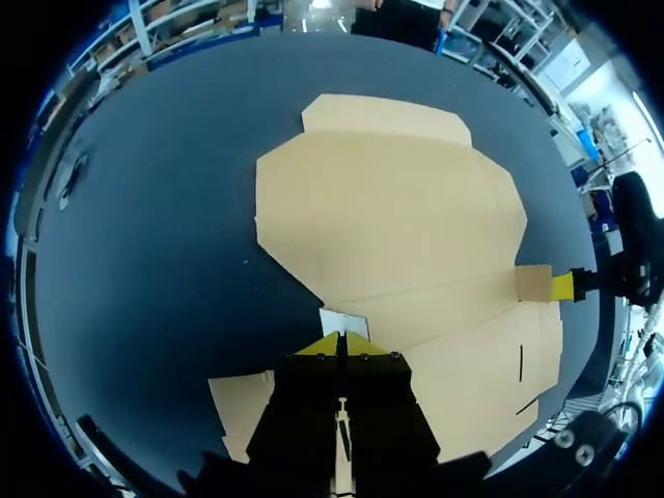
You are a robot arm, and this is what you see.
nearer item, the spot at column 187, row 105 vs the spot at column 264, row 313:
The spot at column 264, row 313
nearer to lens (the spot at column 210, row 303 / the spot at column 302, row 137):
The spot at column 210, row 303
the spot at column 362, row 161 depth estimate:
17 cm
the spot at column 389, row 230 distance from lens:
16 cm
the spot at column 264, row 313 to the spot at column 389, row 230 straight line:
11 cm
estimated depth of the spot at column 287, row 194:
15 cm
